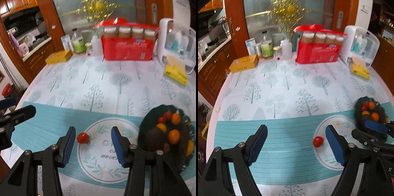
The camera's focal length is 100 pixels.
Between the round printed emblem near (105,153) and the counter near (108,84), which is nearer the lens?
The round printed emblem.
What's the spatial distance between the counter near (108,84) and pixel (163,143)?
About 29.5 centimetres.
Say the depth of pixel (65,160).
About 6.7 centimetres.
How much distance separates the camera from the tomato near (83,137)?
About 24.1 centimetres.
